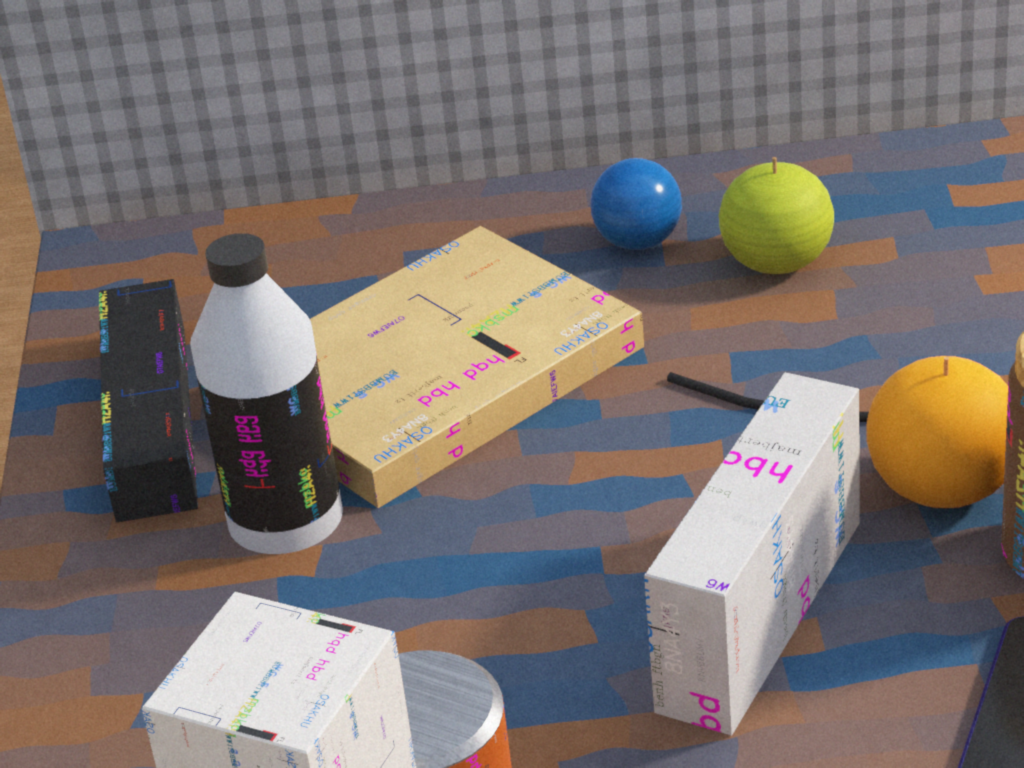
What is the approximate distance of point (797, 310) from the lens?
1.40 metres

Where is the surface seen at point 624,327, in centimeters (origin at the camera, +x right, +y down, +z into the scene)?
(6.5, -3.3, 136.5)

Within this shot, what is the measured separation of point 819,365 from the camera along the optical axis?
1.36 m

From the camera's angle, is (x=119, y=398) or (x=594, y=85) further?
(x=594, y=85)

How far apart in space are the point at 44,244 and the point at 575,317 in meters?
0.39

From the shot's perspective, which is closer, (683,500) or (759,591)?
(759,591)

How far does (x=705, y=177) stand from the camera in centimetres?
153.4

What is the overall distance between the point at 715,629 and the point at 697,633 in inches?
0.43

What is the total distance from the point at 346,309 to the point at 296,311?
19.0 centimetres

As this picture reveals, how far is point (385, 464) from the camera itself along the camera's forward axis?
1275mm

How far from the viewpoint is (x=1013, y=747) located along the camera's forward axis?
1.09 m

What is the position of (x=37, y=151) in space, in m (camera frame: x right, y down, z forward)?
(-0.316, -0.155, 1.566)

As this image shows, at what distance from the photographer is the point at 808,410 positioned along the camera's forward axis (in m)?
1.18

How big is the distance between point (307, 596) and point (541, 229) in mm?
364

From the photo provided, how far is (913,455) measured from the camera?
3.946ft

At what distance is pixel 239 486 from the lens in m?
1.24

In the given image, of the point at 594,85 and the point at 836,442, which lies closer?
the point at 836,442
